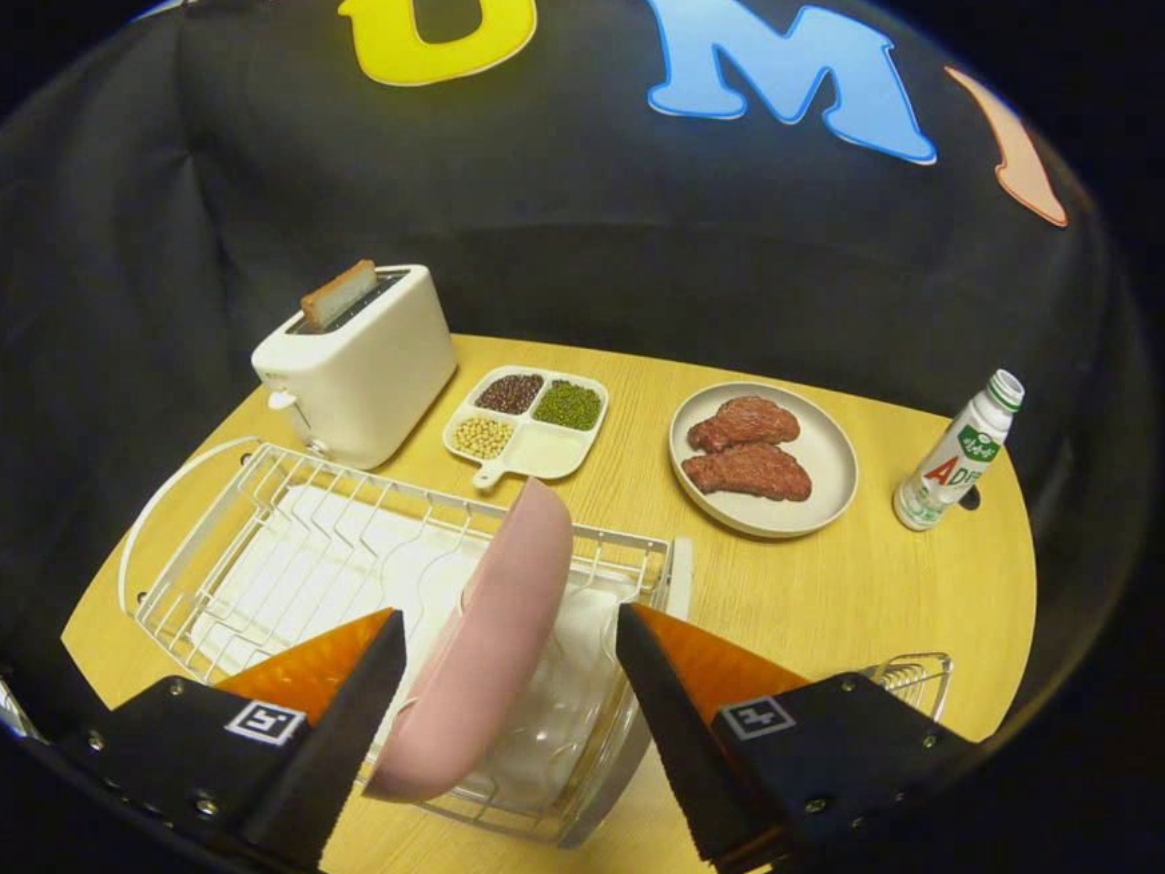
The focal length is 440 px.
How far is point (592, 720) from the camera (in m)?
0.238
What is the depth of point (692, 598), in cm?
30.3
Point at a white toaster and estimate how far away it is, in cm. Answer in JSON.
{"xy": [358, 365], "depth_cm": 38.3}
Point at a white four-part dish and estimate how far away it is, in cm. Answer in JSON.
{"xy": [543, 455], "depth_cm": 42.4}
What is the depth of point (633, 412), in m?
0.470
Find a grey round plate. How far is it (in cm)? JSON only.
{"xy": [826, 485], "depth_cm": 34.4}
